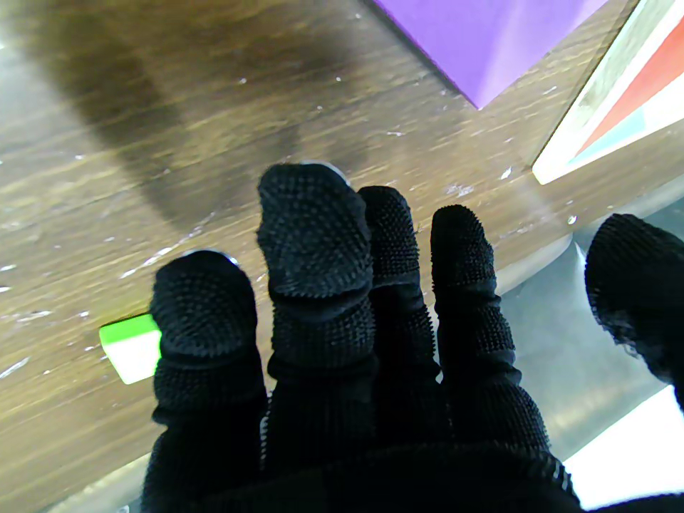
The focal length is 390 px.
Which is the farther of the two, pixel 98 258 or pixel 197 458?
pixel 98 258

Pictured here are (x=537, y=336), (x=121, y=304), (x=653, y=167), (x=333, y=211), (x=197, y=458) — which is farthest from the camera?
(x=537, y=336)

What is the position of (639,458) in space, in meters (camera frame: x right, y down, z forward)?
(0.330, 0.225, 0.403)

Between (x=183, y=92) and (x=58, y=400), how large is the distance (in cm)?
17.9

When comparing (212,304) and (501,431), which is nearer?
(212,304)

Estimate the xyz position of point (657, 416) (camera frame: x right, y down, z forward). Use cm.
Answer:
(36.2, 18.5, 41.5)

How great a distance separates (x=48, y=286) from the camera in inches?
4.71

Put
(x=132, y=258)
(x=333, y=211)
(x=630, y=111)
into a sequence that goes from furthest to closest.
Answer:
(x=630, y=111), (x=132, y=258), (x=333, y=211)

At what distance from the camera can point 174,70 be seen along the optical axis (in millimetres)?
80

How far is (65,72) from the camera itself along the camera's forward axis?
0.234ft

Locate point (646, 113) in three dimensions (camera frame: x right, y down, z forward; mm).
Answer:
(162, -76, 191)

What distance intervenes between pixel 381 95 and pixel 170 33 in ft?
0.189

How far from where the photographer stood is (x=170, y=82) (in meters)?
0.081

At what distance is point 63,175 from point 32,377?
0.380 ft

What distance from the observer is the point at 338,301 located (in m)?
0.069

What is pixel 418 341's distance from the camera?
106 mm

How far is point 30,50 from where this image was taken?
6.6cm

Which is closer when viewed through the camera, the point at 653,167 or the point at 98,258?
the point at 98,258

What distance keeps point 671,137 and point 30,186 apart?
42.4 centimetres

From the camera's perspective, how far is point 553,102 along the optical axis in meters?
0.160

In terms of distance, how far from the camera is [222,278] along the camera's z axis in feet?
0.242

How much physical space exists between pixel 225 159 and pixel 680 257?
10.3 cm
